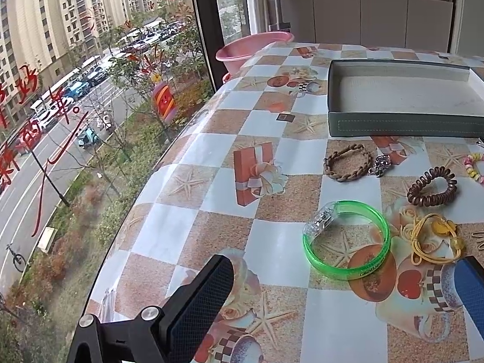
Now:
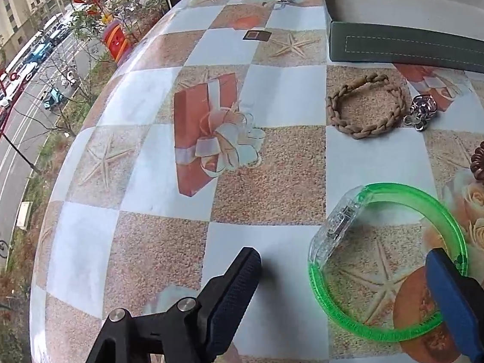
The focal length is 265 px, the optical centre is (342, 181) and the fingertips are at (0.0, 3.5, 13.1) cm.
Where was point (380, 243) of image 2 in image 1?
[344, 233]
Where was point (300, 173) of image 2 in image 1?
[305, 198]
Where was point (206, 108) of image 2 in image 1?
[254, 161]
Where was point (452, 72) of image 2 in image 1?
[412, 138]
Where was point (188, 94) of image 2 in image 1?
[242, 152]
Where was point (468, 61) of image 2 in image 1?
[423, 129]
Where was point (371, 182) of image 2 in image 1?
[340, 200]
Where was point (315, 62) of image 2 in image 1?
[320, 137]
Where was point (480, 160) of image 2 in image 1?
[413, 191]
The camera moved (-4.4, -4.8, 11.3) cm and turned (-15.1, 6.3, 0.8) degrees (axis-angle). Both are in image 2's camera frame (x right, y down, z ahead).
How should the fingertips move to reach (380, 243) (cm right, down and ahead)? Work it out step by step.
Match in image 1: (344, 233)
Lens distortion: small
Without the rotation = (344, 233) rotated by (15.1, -6.3, -0.8) degrees = (315, 163)
Disparity in y = 163 - 243 = -80 px
Pixels from centre = 163 - 181 = -18 px
Depth = (focal length * move down - pixels from centre * move ahead) / disparity = (265 * (-4.8) - (-18) * 11.3) / (-80) = (-1272 - (-203.4)) / (-80) = -1068.6 / (-80) = 13.4 cm
Right of the camera = (x - centre x) * depth / focal length = (380 - 342) * 13.4 / 265 = 1.9 cm
Down from the camera = (y - centre y) * depth / focal length = (243 - 181) * 13.4 / 265 = 3.1 cm
Offset = (right, down, depth) - fingertips = (1.9, 3.1, 13.4) - (0.0, 3.5, 13.1) = (1.9, -0.4, 0.3) cm
Between the fingers? yes
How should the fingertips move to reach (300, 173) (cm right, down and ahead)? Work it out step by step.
Match in image 1: (305, 198)
Lens distortion: small
Without the rotation = (305, 198) rotated by (15.1, -6.3, -0.8) degrees = (273, 128)
Disparity in y = 128 - 173 = -45 px
Pixels from centre = 128 - 181 = -53 px
Depth = (focal length * move down - pixels from centre * move ahead) / disparity = (265 * (-4.8) - (-53) * 11.3) / (-45) = (-1272 - (-598.9)) / (-45) = -673.1 / (-45) = 15.0 cm
Right of the camera = (x - centre x) * depth / focal length = (300 - 342) * 15.0 / 265 = -2.4 cm
Down from the camera = (y - centre y) * depth / focal length = (173 - 181) * 15.0 / 265 = -0.5 cm
Offset = (right, down, depth) - fingertips = (-2.4, -0.5, 15.0) - (0.0, 3.5, 13.1) = (-2.4, -4.0, 1.9) cm
Between the fingers? no
